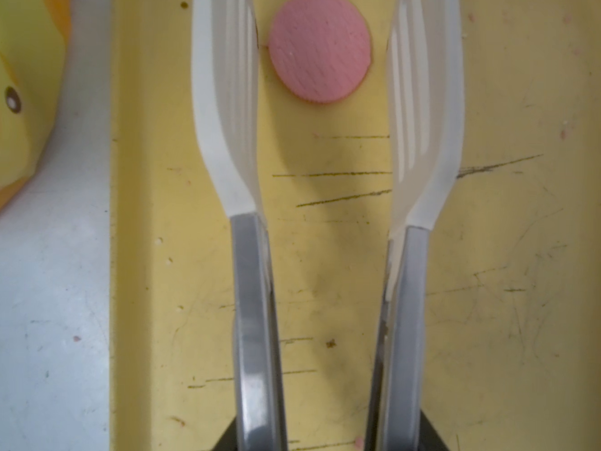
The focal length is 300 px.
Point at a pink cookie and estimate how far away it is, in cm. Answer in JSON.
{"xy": [319, 34], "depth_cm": 12.8}
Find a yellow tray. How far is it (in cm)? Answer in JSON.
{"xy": [533, 254], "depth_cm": 14.1}
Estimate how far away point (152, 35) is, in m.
0.123
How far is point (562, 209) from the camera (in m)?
0.143
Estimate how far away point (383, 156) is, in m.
0.133
